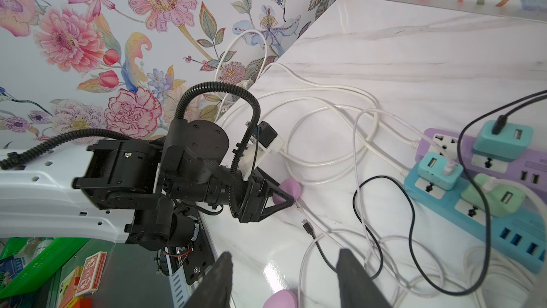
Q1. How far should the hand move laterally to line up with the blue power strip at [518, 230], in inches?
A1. right: 10.5 in

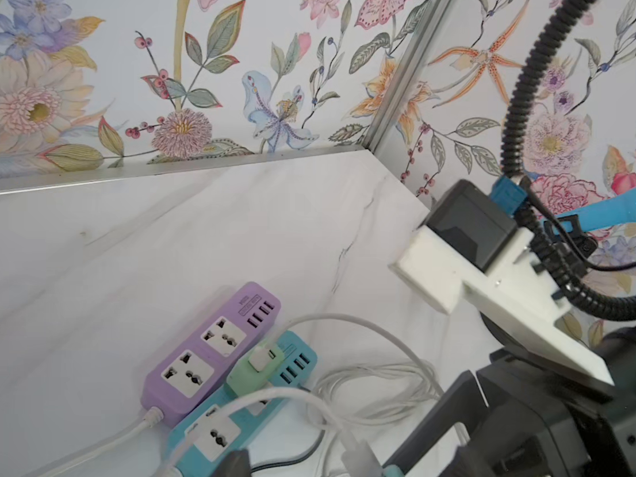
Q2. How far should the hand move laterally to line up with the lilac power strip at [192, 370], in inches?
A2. left: 5.7 in

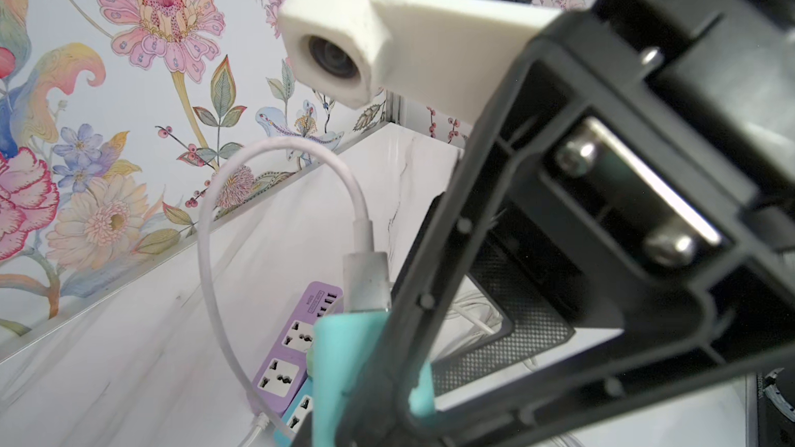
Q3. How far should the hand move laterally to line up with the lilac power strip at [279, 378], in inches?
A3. left: 4.2 in

